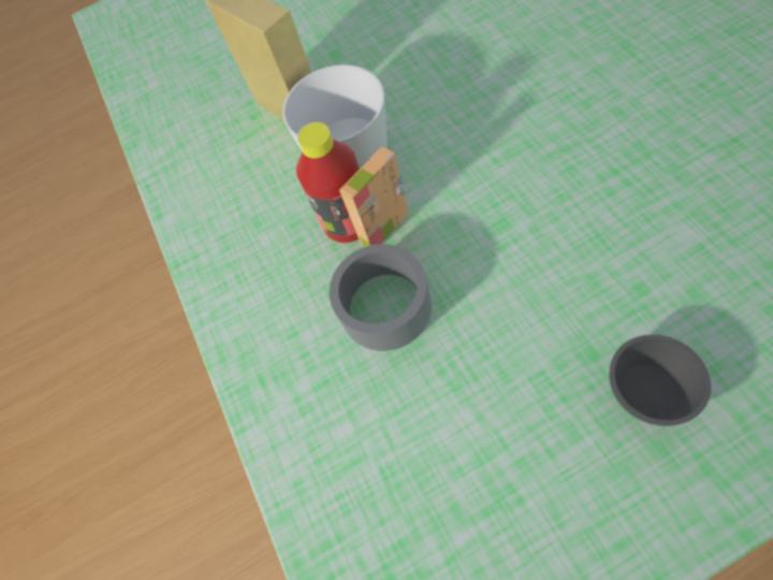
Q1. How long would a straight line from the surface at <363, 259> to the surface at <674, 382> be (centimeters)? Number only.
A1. 30.4

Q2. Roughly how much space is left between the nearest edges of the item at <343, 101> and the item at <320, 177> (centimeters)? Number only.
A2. 1.3

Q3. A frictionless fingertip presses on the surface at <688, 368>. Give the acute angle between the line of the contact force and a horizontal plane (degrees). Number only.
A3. 20

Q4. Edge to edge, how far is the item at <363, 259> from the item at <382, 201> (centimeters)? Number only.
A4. 2.0

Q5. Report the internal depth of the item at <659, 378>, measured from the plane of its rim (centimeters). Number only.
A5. 3.2

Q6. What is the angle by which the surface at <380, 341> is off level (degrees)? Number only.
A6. 90

